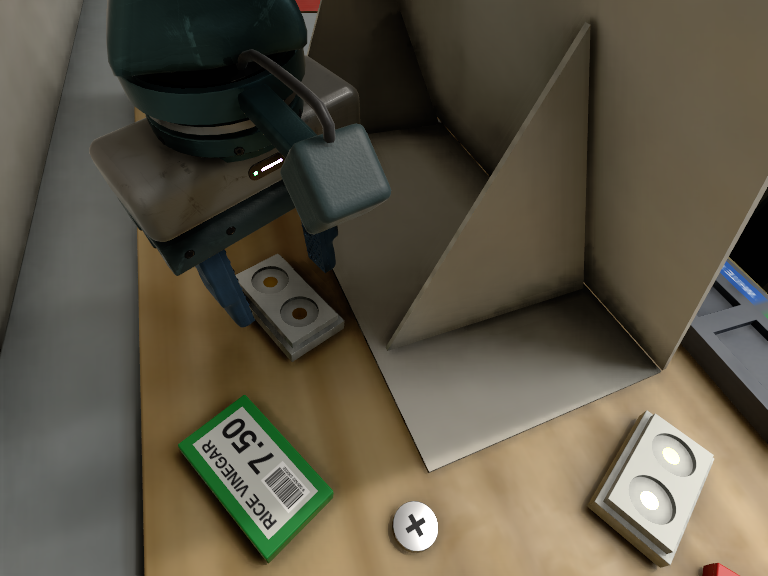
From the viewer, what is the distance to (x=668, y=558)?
23.7cm

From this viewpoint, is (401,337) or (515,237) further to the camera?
(401,337)

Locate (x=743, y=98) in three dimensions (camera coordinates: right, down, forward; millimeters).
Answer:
(106, -56, 134)

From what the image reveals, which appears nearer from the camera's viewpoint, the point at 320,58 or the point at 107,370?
the point at 107,370

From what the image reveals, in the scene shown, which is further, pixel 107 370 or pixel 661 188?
pixel 107 370

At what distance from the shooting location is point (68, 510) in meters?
0.24

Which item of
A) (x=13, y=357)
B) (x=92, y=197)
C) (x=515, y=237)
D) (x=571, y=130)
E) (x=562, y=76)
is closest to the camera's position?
(x=562, y=76)

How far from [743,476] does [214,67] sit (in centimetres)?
36.5

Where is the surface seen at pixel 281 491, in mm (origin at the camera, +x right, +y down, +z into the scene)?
(-54, 106, 236)

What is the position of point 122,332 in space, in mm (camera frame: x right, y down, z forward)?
(-181, 31, 313)

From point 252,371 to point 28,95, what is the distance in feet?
1.16

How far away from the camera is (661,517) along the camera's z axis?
0.810 feet

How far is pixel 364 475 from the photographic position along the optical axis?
25.8 cm

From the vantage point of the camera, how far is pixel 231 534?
232mm

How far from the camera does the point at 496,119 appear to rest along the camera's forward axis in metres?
0.34

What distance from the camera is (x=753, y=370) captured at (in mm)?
320

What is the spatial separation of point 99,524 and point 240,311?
0.433 ft

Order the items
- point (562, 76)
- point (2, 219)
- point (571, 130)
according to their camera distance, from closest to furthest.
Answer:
point (562, 76)
point (571, 130)
point (2, 219)

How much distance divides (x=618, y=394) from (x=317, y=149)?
0.28 m

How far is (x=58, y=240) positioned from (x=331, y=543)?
1.026ft

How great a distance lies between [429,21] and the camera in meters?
0.35

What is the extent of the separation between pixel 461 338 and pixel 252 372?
145 mm

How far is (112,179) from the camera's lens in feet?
0.57
